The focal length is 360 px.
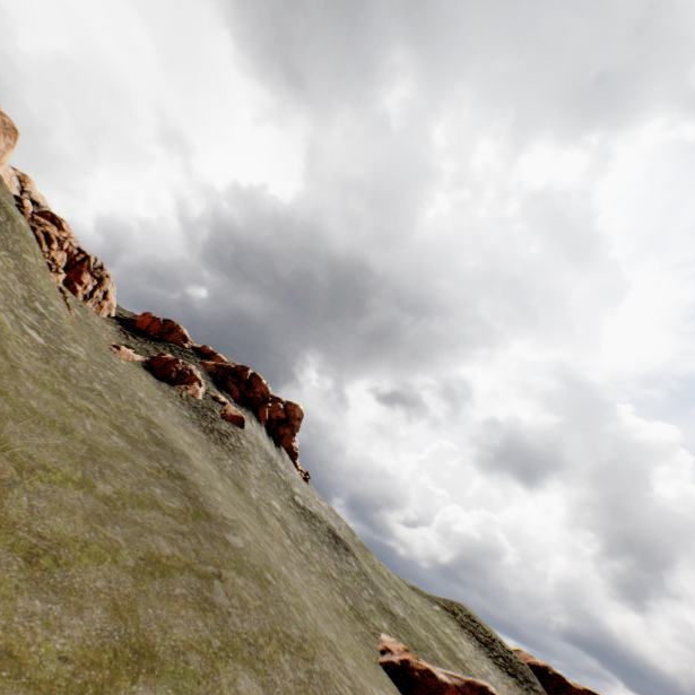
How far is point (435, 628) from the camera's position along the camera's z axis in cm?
3750

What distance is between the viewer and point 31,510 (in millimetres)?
9136

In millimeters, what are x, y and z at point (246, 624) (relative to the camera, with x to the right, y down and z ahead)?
(-3307, 9030, 11862)

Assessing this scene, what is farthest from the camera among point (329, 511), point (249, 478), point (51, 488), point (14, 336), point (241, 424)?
point (329, 511)

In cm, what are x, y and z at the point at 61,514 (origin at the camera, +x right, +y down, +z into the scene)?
(-790, 461, 995)

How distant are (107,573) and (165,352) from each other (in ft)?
127

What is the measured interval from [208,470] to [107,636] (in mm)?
16187

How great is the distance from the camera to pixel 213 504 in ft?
59.5

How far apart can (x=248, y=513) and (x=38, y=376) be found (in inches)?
537

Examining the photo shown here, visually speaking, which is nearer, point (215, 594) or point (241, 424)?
point (215, 594)

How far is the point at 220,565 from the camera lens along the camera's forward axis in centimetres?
1371

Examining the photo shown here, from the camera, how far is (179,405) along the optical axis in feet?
108

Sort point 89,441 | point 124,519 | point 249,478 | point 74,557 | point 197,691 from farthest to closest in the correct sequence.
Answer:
point 249,478
point 89,441
point 124,519
point 74,557
point 197,691

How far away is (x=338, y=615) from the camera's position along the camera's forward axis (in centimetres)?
2190

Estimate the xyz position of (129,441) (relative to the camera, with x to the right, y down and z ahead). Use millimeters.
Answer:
(-11021, 4729, 18177)

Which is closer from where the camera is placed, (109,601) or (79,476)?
(109,601)

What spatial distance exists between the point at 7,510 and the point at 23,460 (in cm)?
234

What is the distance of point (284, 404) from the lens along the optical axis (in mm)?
59248

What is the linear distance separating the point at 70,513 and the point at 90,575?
7.40ft

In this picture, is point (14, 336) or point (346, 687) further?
point (14, 336)

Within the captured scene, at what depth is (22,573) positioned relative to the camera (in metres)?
7.53

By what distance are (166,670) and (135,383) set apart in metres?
24.4

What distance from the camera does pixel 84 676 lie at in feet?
22.3
